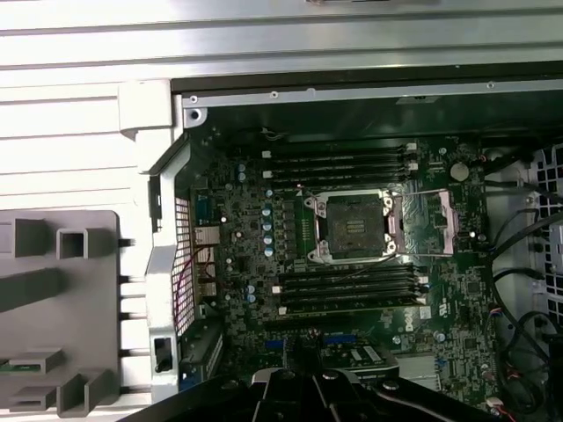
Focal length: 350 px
**which of pixel (121,92) and pixel (332,47) does the camera see from farther away
A: pixel (332,47)
B: pixel (121,92)**
A

**depth from camera for pixel (530,306)
A: 165 cm
B: 38 cm
C: 18 cm
D: 79 cm**
B

**Calculate the distance from pixel (530,306) to pixel (332,47).
A: 11 cm
B: 20 cm
C: 36 cm
D: 65 cm**
C

**Find the depth of pixel (480,98).
A: 63 cm
B: 103 cm
C: 23 cm
D: 38 cm**
C

**Is the distance from the camera to pixel (508,343) greater than the distance to pixel (478,110)?
A: No
B: Yes**
B

**the depth at pixel (77,374)?
A: 35 cm
B: 50 cm**
A

